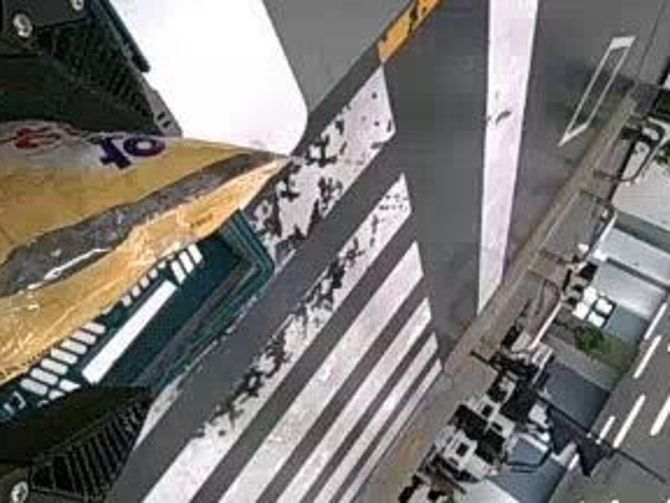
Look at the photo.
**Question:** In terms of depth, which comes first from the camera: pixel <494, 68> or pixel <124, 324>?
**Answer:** Pixel <124, 324>.

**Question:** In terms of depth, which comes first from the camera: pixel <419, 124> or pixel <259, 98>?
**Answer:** Pixel <259, 98>.

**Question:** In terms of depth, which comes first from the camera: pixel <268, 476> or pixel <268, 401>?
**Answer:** Pixel <268, 401>.

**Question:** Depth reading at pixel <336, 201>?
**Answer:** Approximately 2.23 m.

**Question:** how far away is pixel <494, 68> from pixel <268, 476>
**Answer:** Approximately 2.87 m.

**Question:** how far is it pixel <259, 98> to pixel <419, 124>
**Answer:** Approximately 2.13 m.

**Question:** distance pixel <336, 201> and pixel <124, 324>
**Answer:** Approximately 1.91 m.

